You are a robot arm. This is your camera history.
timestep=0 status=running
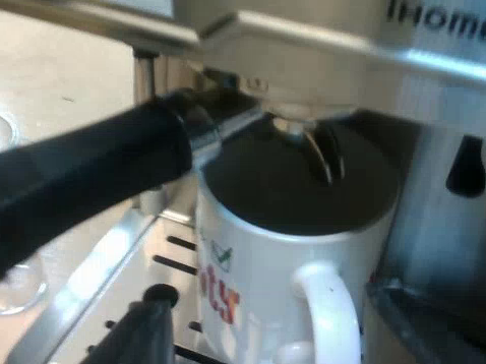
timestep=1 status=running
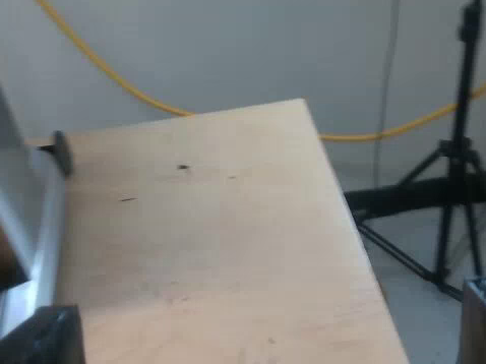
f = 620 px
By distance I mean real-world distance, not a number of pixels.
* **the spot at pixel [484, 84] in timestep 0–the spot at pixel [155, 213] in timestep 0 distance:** 25.5 centimetres.
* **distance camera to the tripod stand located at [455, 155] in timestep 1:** 122.0 centimetres.
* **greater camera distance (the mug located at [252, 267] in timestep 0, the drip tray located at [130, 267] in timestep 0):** The drip tray.
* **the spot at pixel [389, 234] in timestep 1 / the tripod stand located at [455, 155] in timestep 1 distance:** 45.1 centimetres.
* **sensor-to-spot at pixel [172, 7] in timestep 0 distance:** 15.3 centimetres.
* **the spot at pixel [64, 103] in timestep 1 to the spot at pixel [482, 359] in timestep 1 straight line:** 120.6 centimetres.
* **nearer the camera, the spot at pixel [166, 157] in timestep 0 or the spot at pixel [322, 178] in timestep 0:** The spot at pixel [166, 157] in timestep 0.
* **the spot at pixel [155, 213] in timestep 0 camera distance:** 36.5 centimetres.
